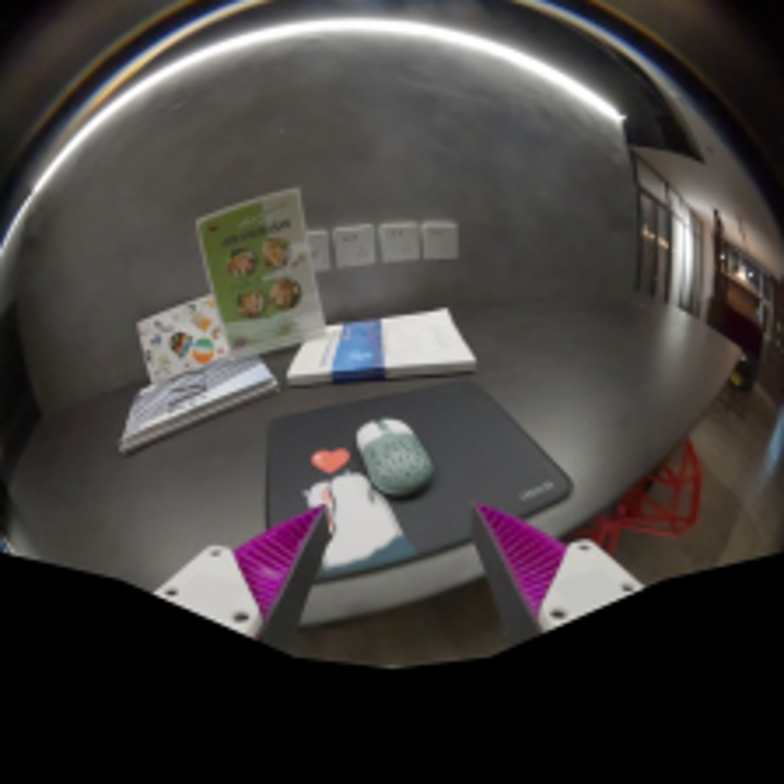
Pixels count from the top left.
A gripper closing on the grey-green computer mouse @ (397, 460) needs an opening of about 5.1 cm.
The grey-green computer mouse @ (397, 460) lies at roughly 28.2 cm from the camera.
